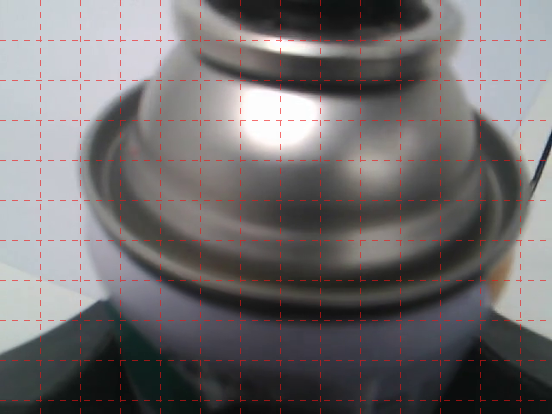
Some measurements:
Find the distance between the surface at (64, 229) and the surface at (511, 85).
17.3 centimeters

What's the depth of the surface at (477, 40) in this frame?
12.3 centimeters

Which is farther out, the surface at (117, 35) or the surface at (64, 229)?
The surface at (64, 229)

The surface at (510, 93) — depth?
12.6 centimeters

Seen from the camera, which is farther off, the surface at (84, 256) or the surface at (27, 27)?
The surface at (84, 256)

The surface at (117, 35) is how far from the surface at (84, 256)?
9.4 centimeters

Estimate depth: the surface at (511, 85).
12.6 centimeters

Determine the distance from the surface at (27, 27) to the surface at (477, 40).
14.6 centimeters

